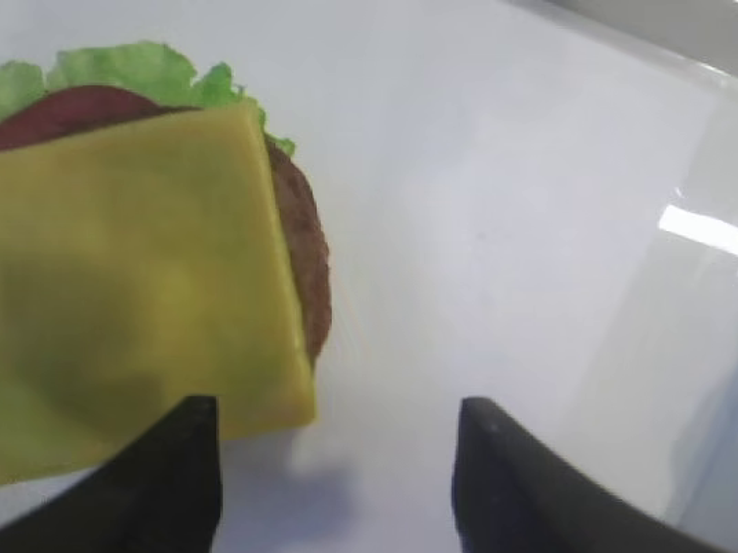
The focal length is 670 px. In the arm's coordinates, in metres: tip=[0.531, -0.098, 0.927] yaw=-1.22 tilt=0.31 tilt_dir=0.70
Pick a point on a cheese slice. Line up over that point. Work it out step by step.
Cheese slice: at (105, 268)
Spot straight below the gripper: (368, 386)
Error right in the picture: about -0.064 m
Error up in the picture: about 0.037 m
Picture right, in the arm's axes = (cos(yaw), sin(yaw)) = (cos(-1.22), sin(-1.22)) = (0.344, -0.939)
Picture up, in the arm's axes = (-sin(yaw), cos(yaw)) = (0.939, 0.344)
Move = error right * picture right + error up * picture up = -0.064 * (0.344, -0.939) + 0.037 * (0.939, 0.344) = (0.013, 0.073) m
Goal = tip + move = (0.531, -0.098) + (0.013, 0.073) = (0.544, -0.025) m
Length of the move = sqrt(0.013^2 + 0.073^2) = 0.074 m
Lined up before the move (within 0.02 m)? 0.074 >= 0.02, so no
